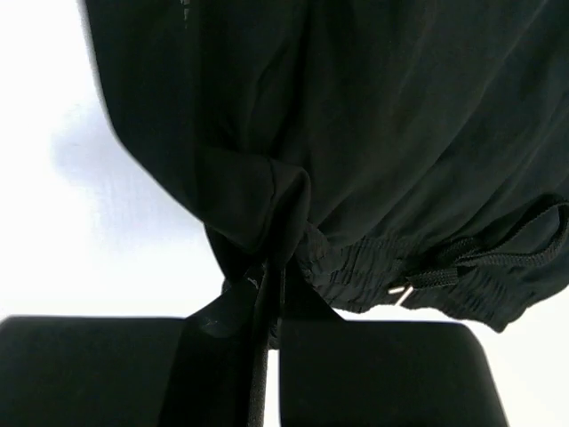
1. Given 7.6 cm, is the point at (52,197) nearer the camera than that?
no
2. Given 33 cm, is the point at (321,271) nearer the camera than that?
yes
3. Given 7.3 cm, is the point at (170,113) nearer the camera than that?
no
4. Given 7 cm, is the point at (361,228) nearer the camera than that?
no
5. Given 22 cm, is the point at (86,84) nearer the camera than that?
yes
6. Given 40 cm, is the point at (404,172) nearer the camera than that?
yes
